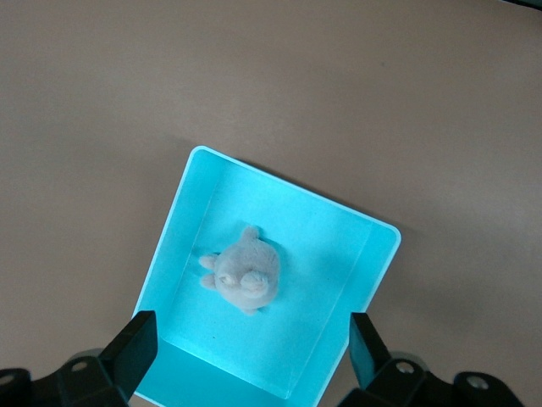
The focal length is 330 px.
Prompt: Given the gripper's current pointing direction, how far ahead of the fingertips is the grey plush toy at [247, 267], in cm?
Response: roughly 22.9 centimeters

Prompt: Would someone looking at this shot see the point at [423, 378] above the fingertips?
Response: no

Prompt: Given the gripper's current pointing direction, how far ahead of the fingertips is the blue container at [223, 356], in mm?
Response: roughly 310 millimeters

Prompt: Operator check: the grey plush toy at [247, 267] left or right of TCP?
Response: left

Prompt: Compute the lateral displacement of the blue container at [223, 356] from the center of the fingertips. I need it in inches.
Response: 2.6 inches to the left

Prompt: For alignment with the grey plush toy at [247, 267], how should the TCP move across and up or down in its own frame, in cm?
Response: 2.1 centimeters to the left and 3.0 centimeters down

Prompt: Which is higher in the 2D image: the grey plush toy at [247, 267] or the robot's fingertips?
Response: the grey plush toy at [247, 267]

